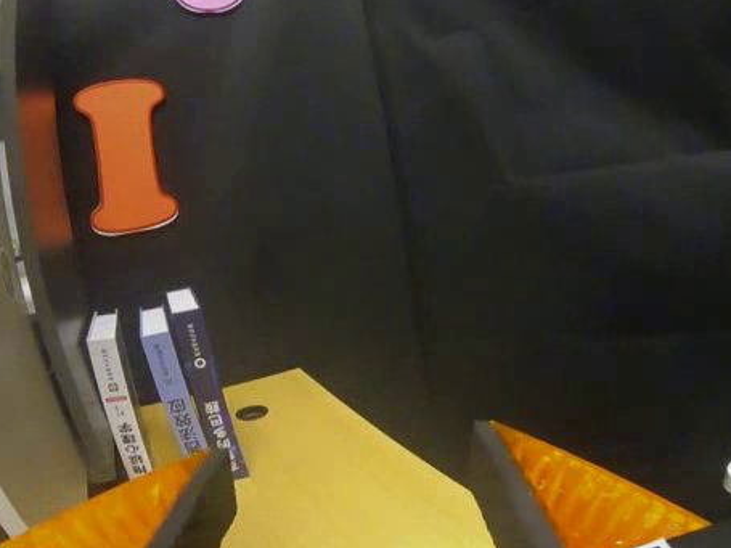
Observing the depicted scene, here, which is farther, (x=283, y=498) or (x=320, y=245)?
(x=320, y=245)

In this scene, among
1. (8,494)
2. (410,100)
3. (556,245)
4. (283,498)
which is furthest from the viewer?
(410,100)

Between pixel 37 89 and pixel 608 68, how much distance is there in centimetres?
85.7

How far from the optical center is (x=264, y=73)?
93.5cm

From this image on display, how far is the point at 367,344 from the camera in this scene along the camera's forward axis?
1134mm

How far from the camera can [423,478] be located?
62.7cm

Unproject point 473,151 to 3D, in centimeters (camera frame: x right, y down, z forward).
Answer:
(21.9, -27.4, 99.0)

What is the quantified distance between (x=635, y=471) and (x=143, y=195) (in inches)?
43.54

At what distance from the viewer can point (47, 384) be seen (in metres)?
0.40

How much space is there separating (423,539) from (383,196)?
0.79 m

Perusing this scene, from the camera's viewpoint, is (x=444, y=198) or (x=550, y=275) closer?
(x=550, y=275)

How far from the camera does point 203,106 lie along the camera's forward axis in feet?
2.91

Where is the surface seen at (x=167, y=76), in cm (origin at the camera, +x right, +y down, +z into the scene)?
(-36.8, -41.4, 84.2)

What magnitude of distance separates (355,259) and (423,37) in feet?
1.86

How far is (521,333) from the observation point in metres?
1.00

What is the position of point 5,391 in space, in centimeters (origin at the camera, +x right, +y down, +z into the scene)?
(-23.4, 9.5, 27.2)

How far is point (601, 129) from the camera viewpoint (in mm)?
780

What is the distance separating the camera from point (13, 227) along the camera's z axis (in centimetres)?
38.2

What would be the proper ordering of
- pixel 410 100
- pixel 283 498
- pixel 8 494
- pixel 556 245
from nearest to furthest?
pixel 8 494
pixel 283 498
pixel 556 245
pixel 410 100

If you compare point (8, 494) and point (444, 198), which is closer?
point (8, 494)

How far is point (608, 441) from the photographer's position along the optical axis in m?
0.89

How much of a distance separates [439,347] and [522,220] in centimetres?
39.0

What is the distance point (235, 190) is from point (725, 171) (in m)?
0.86
